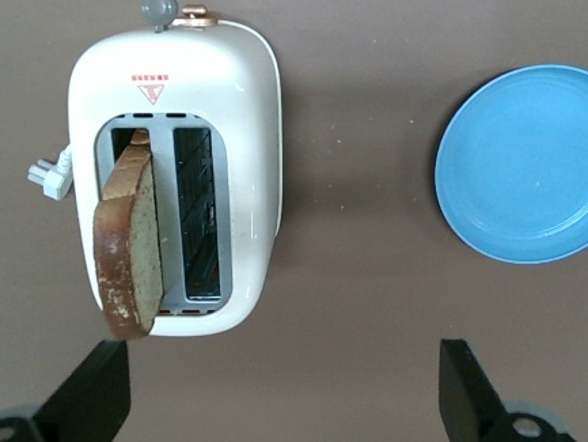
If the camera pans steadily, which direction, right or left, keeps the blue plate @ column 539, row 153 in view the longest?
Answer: Right.
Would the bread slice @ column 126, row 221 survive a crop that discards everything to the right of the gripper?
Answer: Yes.
